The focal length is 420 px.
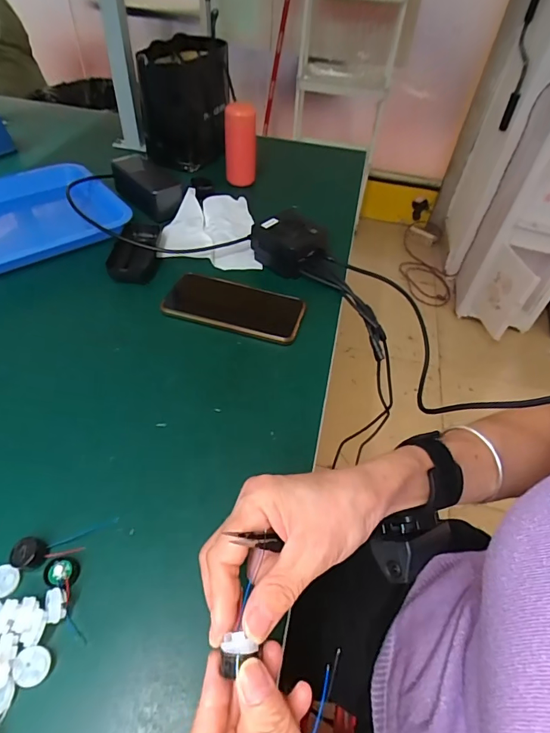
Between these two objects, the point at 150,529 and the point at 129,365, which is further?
the point at 129,365

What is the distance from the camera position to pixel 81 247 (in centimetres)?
55.5

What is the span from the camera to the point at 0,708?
0.255 meters

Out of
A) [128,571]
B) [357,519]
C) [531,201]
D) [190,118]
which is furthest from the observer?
[531,201]

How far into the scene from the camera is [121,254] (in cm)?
52.5

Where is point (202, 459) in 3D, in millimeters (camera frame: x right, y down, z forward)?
(-68, 86, 387)

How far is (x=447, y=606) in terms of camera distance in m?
0.369

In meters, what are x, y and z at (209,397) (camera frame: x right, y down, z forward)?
(-0.067, 0.031, 0.426)

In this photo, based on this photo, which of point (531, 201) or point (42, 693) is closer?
point (42, 693)

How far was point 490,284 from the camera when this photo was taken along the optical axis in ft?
5.287

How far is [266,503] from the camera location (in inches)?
9.49

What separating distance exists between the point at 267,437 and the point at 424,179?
8.064 feet

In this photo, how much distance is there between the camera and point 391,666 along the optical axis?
14.70 inches

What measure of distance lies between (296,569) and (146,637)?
0.442 ft

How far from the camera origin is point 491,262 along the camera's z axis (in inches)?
61.42

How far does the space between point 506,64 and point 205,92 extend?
171.7 centimetres

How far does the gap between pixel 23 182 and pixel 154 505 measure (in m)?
0.609

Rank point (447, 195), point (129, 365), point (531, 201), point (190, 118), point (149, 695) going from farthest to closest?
point (447, 195) > point (531, 201) > point (190, 118) > point (129, 365) > point (149, 695)

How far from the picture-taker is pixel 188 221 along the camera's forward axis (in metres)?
0.621

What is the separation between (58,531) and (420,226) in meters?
2.449

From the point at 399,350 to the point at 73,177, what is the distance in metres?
1.265

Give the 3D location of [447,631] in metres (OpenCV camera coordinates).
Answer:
(0.137, 0.211, 0.334)

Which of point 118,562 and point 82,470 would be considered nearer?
point 118,562
